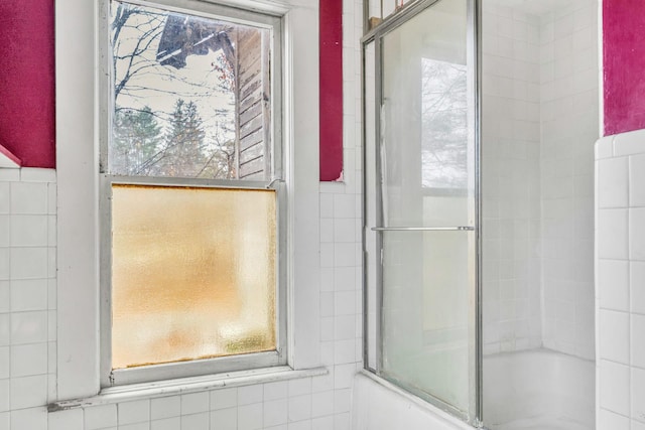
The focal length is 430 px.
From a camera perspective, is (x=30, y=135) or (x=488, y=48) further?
(x=488, y=48)

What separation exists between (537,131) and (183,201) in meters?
1.98

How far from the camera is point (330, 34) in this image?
6.54 feet

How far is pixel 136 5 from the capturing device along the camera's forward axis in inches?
68.7

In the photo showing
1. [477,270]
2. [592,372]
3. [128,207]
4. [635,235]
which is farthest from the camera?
[592,372]

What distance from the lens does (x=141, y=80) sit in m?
1.75

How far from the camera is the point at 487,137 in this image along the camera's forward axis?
92.1 inches

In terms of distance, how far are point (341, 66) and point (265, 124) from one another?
449mm

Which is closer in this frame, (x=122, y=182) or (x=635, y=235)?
(x=635, y=235)

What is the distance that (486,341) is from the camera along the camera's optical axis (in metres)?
2.29

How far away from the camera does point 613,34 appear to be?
1062 mm

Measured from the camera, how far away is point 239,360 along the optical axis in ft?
6.09

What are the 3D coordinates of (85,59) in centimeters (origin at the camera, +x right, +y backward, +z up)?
(-87, -159, 57)

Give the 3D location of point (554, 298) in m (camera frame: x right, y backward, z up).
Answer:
(1.29, -2.42, -0.47)

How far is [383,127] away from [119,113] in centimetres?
111

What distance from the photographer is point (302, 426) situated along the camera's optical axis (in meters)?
1.89

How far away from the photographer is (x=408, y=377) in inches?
70.0

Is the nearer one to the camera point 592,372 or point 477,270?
point 477,270

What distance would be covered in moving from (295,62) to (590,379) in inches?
83.3

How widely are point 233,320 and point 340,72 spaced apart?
4.01 ft

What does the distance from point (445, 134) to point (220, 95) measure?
962 millimetres

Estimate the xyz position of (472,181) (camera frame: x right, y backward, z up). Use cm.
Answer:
(50, -144, 11)

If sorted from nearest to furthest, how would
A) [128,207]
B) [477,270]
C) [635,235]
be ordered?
[635,235] < [477,270] < [128,207]
